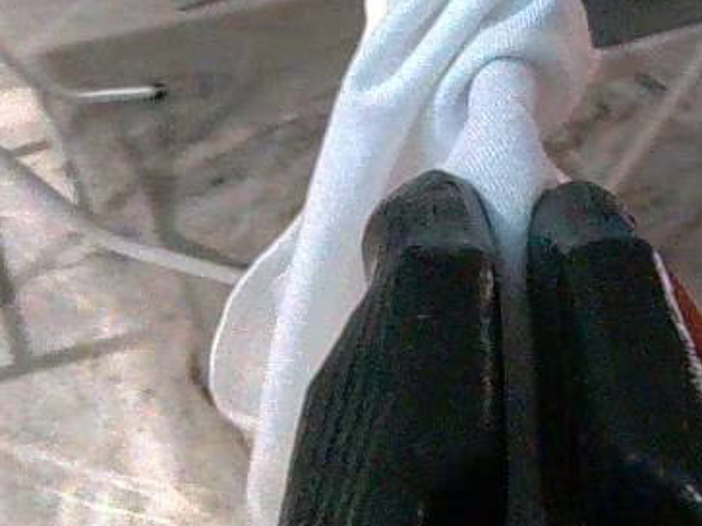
Please compare the spot at 585,256 and the spot at 126,298 and say which is nearer to the camera.
the spot at 585,256

What depth does the camera see the spot at 351,147 at? A rough figure will do.
roughly 12 centimetres

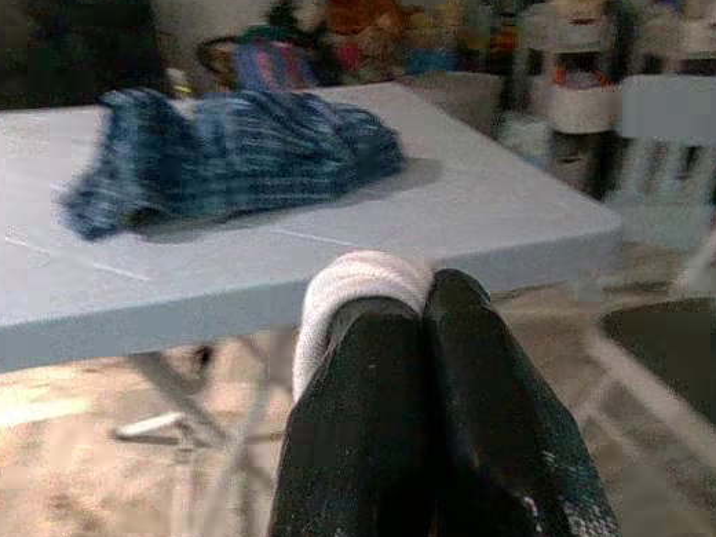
Please compare the spot at 237,309 and the spot at 181,244 and say which is nearer to the camera.
the spot at 237,309

What depth does the camera see the spot at 254,497 at? A rough figure will do.
roughly 112 centimetres

